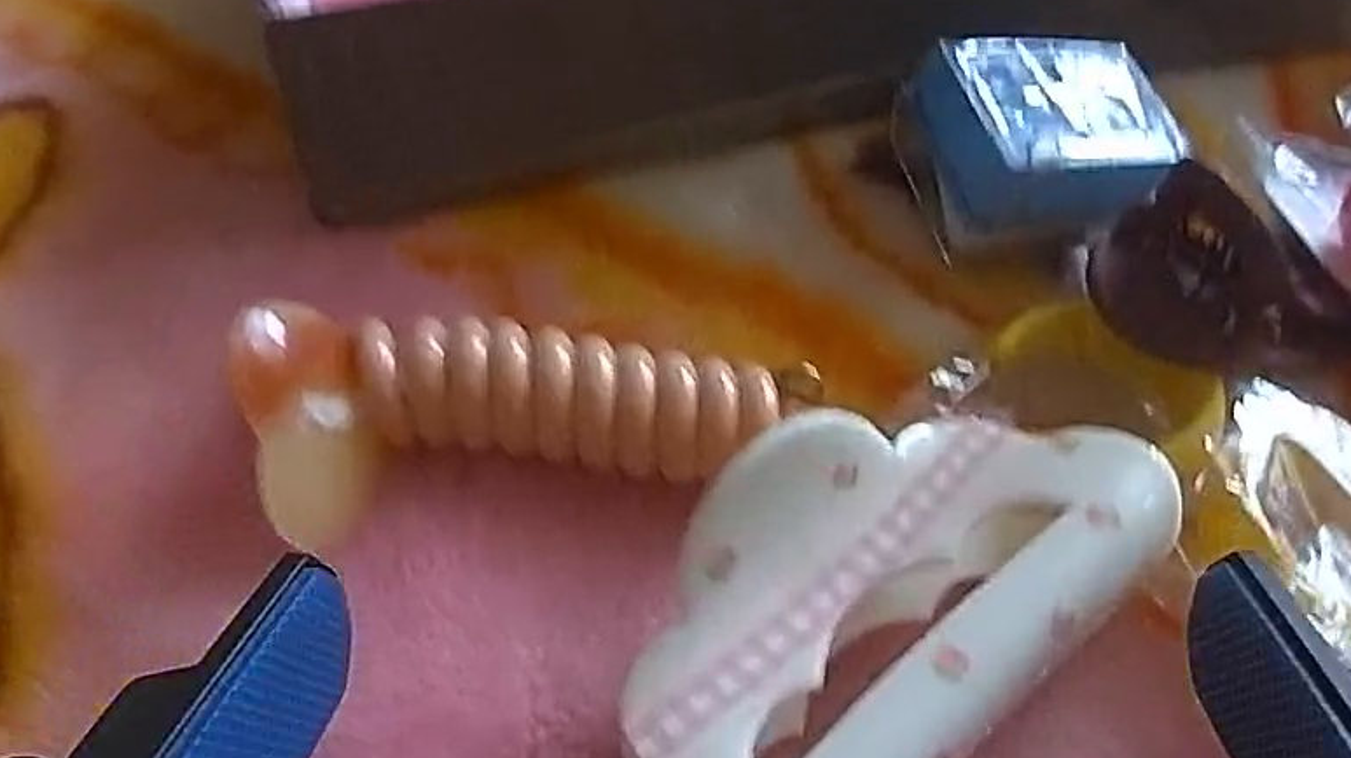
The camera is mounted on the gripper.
(1) What's the blue box @ (1037, 138)'s width?
A. 3.4 cm
B. 2.4 cm
C. 7.0 cm
D. 4.9 cm
Solution: D.
(2) Give the 3D distance separating the blue box @ (1037, 138) and the dark open box @ (766, 42).
A. 4.8 cm
B. 9.8 cm
Solution: A.
